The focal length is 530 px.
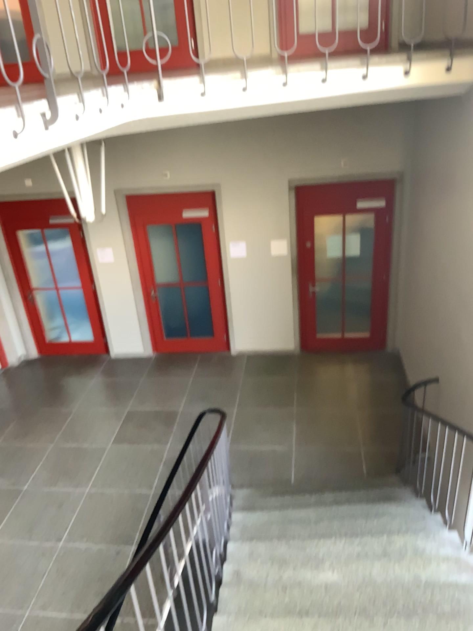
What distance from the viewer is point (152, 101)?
336cm

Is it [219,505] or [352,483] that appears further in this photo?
[352,483]

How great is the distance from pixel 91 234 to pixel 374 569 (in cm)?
362

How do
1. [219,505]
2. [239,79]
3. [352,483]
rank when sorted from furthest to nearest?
[352,483] > [239,79] > [219,505]

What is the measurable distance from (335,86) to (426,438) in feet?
9.03

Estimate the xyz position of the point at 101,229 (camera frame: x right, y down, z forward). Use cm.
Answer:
(-127, -79, 496)

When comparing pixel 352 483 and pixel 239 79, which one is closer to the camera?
pixel 239 79

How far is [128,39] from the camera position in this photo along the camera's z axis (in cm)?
320

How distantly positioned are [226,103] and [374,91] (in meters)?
1.07

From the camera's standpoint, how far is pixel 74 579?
438 cm

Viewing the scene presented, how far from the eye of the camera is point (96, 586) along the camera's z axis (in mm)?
4367

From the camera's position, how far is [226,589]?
3146mm

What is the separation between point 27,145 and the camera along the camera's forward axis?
94.8 inches

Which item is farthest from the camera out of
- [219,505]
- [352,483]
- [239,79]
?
[352,483]

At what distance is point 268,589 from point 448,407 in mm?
1948

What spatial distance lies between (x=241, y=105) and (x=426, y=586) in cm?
324

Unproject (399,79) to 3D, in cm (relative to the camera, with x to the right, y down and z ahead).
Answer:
(114, -165, 374)

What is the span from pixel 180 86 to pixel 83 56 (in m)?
0.88

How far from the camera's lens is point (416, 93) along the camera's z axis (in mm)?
3795

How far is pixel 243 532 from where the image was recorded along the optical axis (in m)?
4.06

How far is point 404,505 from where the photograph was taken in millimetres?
4414

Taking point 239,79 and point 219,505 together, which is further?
point 239,79

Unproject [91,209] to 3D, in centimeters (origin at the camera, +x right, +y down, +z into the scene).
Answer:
(-120, -85, 434)
